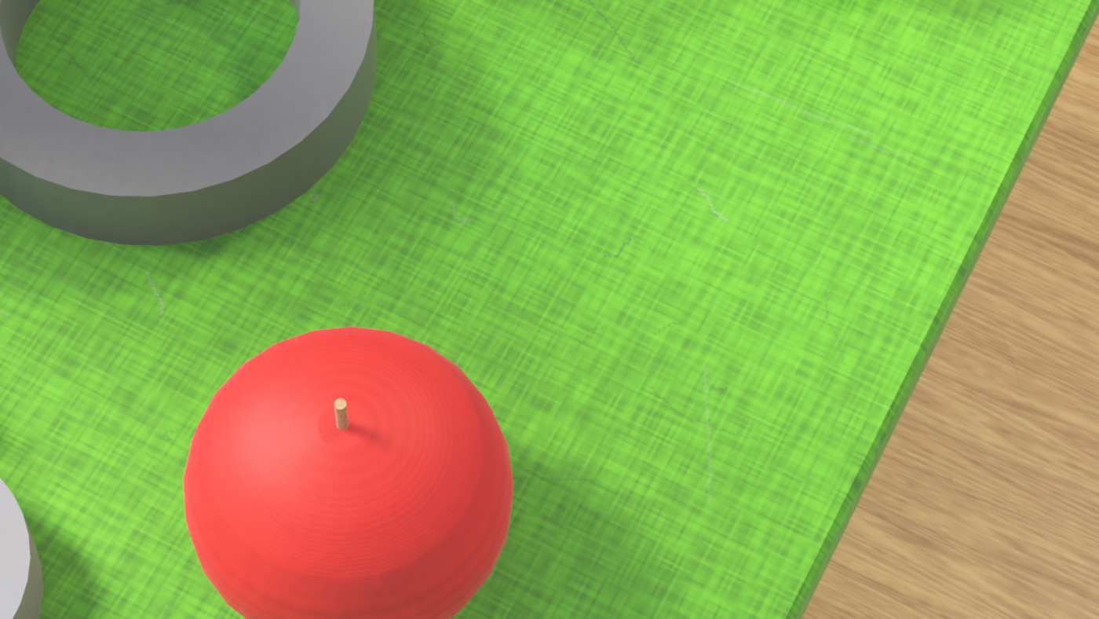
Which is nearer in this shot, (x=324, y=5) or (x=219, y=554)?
(x=219, y=554)

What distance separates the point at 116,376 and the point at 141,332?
0.043 ft

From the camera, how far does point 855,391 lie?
595 mm

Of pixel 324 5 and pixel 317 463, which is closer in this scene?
pixel 317 463

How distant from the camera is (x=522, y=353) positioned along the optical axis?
59.8cm

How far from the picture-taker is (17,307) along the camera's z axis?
599 millimetres

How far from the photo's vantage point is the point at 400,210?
2.021 ft

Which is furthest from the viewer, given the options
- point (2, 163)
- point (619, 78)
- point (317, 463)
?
point (619, 78)

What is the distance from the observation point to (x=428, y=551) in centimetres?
51.3

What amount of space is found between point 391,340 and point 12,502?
98 millimetres

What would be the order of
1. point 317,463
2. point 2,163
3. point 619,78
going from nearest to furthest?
point 317,463 → point 2,163 → point 619,78

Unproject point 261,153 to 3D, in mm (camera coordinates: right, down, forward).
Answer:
(-71, -38, 595)

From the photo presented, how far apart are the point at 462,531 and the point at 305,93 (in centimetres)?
13.9

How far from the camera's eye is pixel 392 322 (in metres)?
0.601

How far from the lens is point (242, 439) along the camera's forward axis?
1.692 ft

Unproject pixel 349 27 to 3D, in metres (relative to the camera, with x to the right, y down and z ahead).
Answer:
(-0.051, -0.071, 0.613)

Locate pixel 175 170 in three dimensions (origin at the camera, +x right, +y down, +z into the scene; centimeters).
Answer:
(-9.1, -3.4, 59.1)

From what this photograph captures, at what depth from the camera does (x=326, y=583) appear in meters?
0.510

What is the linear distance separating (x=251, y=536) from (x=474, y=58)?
0.176 metres

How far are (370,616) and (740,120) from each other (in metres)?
0.185

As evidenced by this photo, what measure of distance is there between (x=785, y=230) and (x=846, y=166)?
2.6cm

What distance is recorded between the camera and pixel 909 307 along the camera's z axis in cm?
60.7
